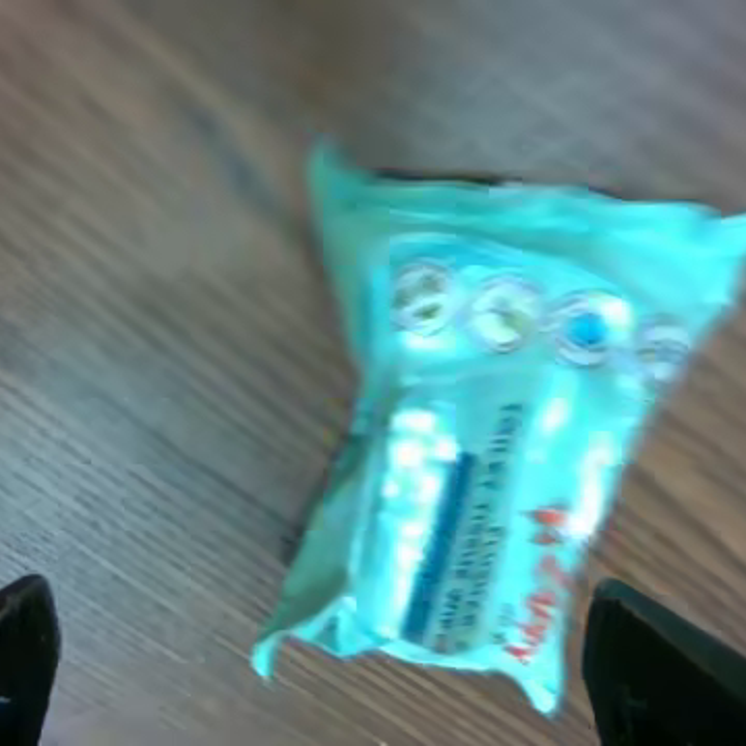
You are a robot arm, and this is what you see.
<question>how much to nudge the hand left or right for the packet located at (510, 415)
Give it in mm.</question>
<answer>Right 40 millimeters</answer>
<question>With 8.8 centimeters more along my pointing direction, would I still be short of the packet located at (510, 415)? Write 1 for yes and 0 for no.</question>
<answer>0</answer>
